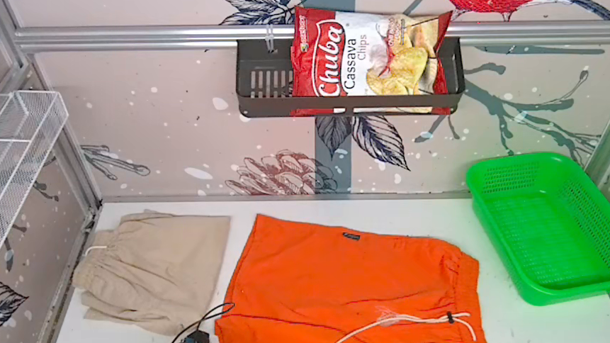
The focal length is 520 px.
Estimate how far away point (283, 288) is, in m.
1.066
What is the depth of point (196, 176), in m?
1.231
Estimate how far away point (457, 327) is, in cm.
98.9
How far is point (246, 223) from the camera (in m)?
1.172
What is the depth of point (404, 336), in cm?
99.1
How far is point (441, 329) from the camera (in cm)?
99.3
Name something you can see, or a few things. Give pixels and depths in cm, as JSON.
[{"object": "green plastic basket", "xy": [535, 212], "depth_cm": 121.0}]
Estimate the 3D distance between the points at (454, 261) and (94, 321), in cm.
73.8
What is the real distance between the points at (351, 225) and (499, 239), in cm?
32.9
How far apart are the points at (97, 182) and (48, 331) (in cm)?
37.3
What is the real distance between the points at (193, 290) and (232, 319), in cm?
11.7
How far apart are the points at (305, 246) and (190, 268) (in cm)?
25.0
